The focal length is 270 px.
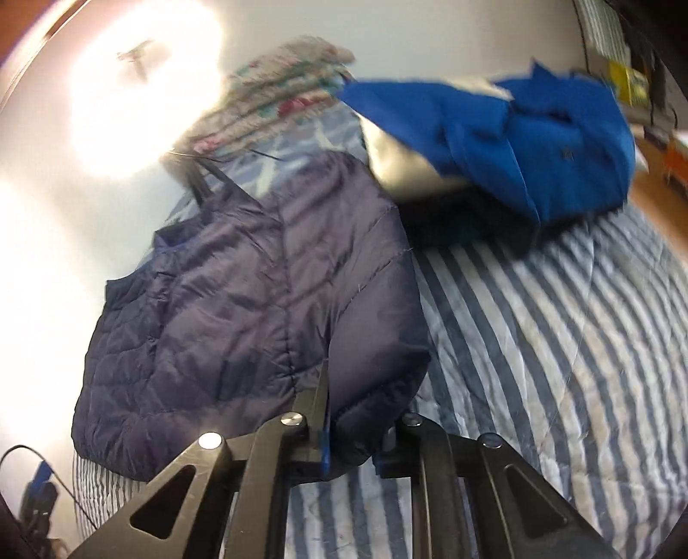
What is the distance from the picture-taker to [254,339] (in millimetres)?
201

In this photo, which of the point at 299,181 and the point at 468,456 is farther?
the point at 299,181

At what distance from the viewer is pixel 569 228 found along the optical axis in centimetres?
18.9

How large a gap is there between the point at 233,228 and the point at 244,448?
27.3 centimetres

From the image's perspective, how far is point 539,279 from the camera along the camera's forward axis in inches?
6.94

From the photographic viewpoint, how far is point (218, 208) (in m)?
0.369

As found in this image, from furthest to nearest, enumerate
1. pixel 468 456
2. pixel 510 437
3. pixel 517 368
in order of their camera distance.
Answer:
pixel 517 368 → pixel 510 437 → pixel 468 456

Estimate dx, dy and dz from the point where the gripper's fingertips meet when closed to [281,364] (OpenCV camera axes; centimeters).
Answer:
(-4.2, 1.0, 5.3)

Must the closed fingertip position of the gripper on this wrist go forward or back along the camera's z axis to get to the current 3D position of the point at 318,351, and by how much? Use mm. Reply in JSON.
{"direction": "forward", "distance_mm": 50}

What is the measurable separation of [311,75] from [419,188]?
0.850m

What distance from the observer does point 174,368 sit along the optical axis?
0.208m

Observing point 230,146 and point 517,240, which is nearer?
point 517,240

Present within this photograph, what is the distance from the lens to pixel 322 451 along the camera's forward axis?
0.069 meters

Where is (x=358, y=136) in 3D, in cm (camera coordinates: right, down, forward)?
(4.0, -34.2, 50.6)

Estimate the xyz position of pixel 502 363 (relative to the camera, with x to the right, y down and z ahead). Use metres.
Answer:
(0.108, 0.044, 0.154)

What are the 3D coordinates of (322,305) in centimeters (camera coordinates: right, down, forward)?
(-1.2, 0.6, 19.6)

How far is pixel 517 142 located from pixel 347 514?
0.283m

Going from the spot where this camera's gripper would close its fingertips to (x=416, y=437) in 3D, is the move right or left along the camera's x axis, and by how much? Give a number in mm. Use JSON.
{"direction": "right", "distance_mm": 22}

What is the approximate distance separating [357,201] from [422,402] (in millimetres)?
168

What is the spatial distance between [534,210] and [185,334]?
30.7 centimetres

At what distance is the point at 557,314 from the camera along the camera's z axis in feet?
0.506

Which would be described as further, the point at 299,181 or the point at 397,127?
the point at 299,181

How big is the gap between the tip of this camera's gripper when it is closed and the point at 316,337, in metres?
0.059

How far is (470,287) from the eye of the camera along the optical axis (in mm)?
198

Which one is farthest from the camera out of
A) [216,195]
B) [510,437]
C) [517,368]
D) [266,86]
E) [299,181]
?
[266,86]

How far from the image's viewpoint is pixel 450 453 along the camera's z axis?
0.061m

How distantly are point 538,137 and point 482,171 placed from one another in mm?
74
